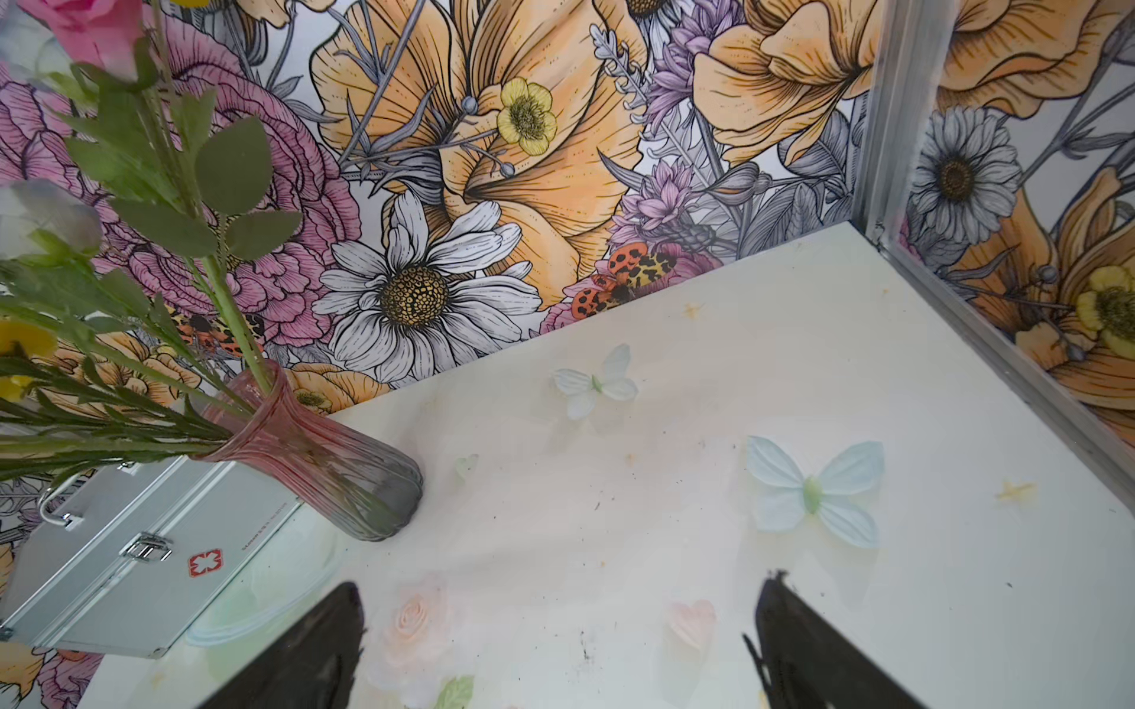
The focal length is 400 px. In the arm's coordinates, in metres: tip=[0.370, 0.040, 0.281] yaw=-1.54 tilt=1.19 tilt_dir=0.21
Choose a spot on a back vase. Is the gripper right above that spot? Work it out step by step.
Back vase: at (319, 454)
Going straight down, the gripper lands at: (705, 683)
Offset right in the image ≈ -0.318 m
Offset up in the image ≈ 0.167 m
Image right, in the arm's axes = (cos(yaw), sin(yaw)) = (cos(-1.54), sin(-1.54)) = (0.031, -1.000)
Image up, in the arm's axes = (-sin(yaw), cos(yaw)) = (1.000, 0.031)
Move = offset right × image right + offset up × image up = -0.318 × (0.031, -1.000) + 0.167 × (1.000, 0.031) = (0.157, 0.323) m
New position = tip + move = (0.370, 0.040) + (0.157, 0.323) = (0.527, 0.363) m
Length of the move = √(0.157² + 0.323²) = 0.359 m
Lined up (within 0.02 m)? 0.359 ≥ 0.02, so no
